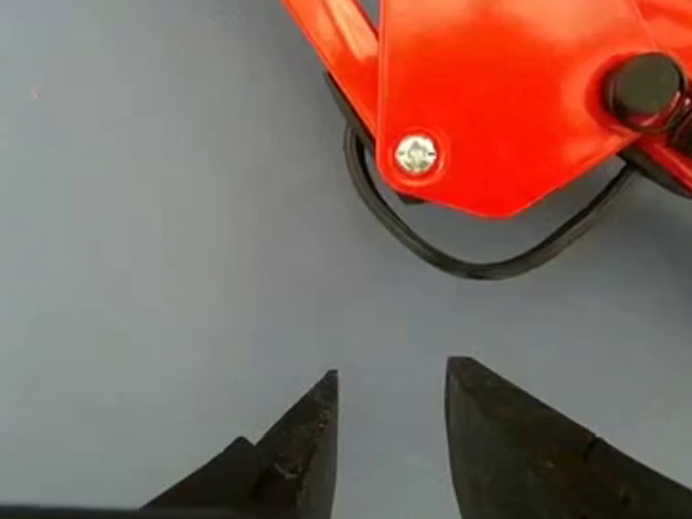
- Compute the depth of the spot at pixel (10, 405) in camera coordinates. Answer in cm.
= 12.4
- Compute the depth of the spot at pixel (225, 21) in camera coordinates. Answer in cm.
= 13.2
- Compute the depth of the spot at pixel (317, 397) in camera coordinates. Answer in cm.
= 8.7
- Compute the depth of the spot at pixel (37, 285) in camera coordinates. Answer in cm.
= 12.6
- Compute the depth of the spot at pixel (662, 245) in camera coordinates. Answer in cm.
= 12.9
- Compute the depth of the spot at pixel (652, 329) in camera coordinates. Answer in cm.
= 12.7
